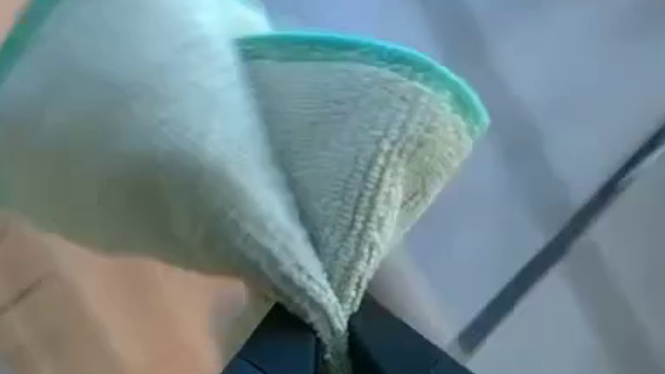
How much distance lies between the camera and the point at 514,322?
1646 millimetres

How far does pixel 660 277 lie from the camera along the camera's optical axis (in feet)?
6.87

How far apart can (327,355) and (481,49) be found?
186.3cm

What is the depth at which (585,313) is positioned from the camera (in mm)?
1837

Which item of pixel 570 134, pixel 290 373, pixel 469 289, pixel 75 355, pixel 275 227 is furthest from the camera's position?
pixel 570 134

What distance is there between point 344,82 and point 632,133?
2353mm

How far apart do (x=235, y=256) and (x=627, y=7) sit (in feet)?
8.62

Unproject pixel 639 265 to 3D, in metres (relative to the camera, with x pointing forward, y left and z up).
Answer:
(2.042, -1.046, -0.272)

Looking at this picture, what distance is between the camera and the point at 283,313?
0.09 meters

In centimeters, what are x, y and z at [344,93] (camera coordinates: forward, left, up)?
(10.9, -0.2, 1.8)

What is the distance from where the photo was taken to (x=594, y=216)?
1958mm

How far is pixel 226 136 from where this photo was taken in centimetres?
10.4

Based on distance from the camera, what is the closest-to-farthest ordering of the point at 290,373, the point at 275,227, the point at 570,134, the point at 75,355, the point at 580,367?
the point at 290,373 → the point at 275,227 → the point at 75,355 → the point at 580,367 → the point at 570,134

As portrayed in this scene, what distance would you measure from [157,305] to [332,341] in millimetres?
286

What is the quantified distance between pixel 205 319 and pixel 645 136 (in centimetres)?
225.2

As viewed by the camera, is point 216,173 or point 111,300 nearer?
point 216,173

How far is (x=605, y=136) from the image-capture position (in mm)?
2098

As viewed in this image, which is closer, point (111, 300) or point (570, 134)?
point (111, 300)

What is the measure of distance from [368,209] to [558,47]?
7.082ft

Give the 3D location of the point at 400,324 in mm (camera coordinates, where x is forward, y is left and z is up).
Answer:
(87, -10, -21)

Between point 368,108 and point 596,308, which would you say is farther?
point 596,308

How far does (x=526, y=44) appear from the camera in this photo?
6.456ft

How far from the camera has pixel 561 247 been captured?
6.014 ft
